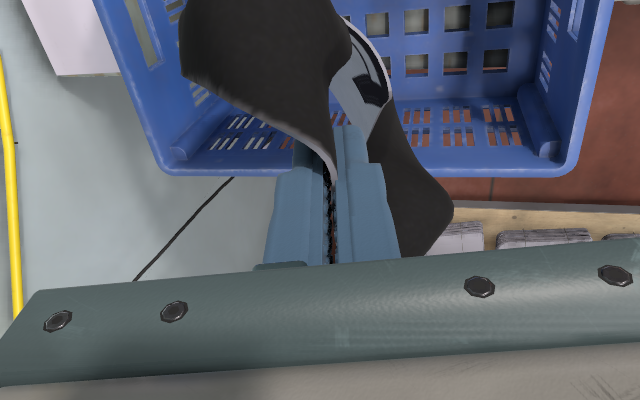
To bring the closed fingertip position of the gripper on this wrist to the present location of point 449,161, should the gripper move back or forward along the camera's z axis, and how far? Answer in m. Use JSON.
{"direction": "forward", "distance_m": 0.239}

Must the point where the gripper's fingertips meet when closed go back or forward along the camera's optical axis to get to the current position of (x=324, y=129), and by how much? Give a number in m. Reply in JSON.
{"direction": "back", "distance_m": 0.032}

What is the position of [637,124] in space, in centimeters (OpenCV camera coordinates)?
(88.9, -21.1, 122.7)

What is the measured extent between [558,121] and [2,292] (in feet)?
2.238

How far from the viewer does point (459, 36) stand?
474 millimetres

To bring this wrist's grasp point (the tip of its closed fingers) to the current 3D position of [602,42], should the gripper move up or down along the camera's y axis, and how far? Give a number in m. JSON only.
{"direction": "up", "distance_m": 0.093}

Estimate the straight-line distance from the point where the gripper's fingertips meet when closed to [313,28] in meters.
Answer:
0.043

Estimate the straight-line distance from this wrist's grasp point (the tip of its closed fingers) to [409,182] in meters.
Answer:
0.038

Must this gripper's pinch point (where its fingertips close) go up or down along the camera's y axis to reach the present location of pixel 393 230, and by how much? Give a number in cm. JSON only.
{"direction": "down", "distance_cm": 2.5}

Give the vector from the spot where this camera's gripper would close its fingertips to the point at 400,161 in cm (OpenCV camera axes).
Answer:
(3.0, 0.2, 2.2)

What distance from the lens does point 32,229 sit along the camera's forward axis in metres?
0.616

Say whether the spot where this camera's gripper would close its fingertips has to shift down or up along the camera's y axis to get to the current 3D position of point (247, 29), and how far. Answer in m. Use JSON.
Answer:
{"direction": "up", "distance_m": 0.035}

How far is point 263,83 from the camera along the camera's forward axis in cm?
13.3

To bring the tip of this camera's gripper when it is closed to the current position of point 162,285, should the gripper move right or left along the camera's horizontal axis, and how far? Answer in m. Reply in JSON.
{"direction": "left", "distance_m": 0.033}

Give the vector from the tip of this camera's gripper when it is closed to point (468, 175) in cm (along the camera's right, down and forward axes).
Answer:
(12.9, -0.4, 22.9)

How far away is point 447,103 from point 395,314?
47.6 centimetres

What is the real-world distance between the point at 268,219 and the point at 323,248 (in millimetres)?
1437

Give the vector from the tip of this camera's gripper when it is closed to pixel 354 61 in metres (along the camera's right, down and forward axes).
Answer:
(0.019, -0.075, 0.133)

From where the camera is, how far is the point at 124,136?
0.795 m

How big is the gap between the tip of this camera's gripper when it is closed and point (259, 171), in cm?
28.5
